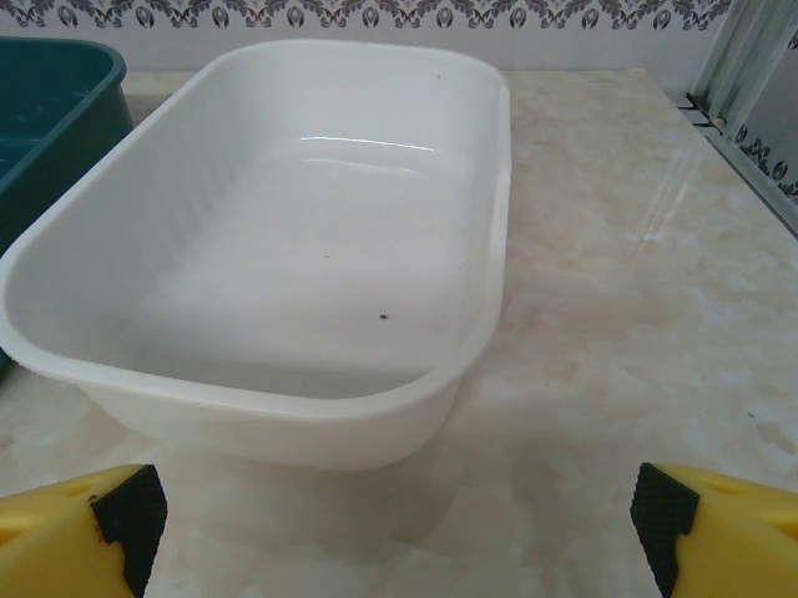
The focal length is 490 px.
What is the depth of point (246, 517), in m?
0.168
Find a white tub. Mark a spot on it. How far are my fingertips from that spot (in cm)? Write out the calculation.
Where the fingertips would meet: at (402, 489), depth ≈ 9.3 cm
White tub: at (267, 283), depth ≈ 24.1 cm
Ahead = object depth - fingertip depth = 24.1 - 9.3 = 14.8 cm
Right of the fingertips ≈ -6.5 cm
Down from the fingertips ≈ -4.6 cm
Straight-line distance = sqrt(ahead^2 + right^2 + down^2) = sqrt(14.8^2 + (-6.5)^2 + (-4.6)^2) = 16.8 cm
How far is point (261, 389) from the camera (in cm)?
20.1
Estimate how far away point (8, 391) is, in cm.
20.0
